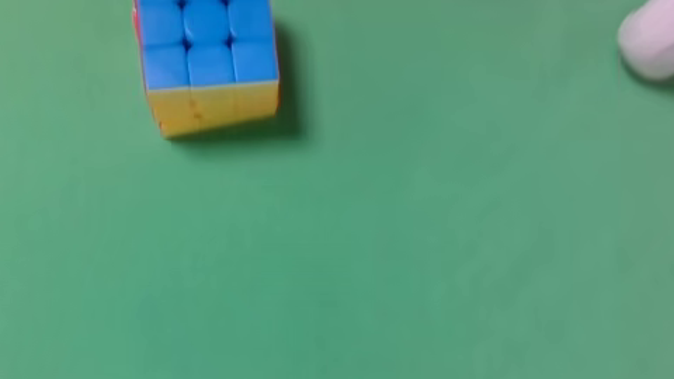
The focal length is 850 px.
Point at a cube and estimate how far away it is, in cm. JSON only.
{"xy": [202, 17], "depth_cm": 35.7}
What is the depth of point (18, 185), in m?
0.399
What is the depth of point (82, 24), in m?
0.411
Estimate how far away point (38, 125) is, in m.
0.404
